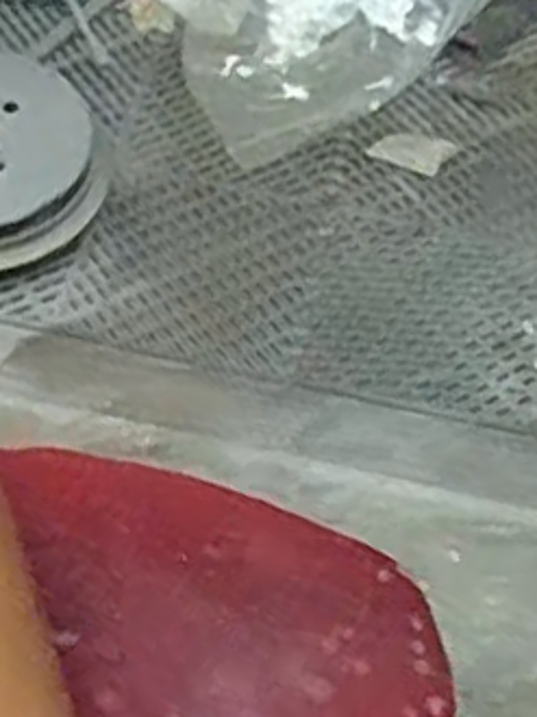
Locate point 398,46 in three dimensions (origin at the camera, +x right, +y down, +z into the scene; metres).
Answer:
(0.124, -0.300, 1.237)

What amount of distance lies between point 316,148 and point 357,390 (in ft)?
0.850

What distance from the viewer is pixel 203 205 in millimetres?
1102

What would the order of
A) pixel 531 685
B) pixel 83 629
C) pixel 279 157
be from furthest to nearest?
pixel 279 157 → pixel 531 685 → pixel 83 629

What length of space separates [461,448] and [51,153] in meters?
0.414

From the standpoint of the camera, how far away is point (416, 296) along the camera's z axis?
3.499 feet

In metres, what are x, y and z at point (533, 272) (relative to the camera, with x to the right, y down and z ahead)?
(0.224, -0.072, 1.089)

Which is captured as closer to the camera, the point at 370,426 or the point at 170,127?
the point at 370,426

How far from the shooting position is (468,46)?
48.79 inches

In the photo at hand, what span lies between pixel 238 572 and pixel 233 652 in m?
0.035

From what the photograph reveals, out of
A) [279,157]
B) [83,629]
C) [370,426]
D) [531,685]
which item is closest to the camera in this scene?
[83,629]

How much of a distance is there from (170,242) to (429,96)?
11.94 inches

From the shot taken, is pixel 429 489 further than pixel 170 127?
No

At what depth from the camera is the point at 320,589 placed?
1.732 ft

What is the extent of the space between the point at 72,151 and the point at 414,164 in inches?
12.38

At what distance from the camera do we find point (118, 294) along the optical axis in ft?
3.416

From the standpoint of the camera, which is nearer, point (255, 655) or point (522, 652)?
point (255, 655)

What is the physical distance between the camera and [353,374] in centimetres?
102.2

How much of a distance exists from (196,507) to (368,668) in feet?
0.337

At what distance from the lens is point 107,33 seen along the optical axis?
1.199m

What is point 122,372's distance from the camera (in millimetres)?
985

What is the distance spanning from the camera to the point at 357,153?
3.800 feet

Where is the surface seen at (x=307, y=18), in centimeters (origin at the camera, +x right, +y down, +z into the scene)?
(3.7, -33.7, 126.6)
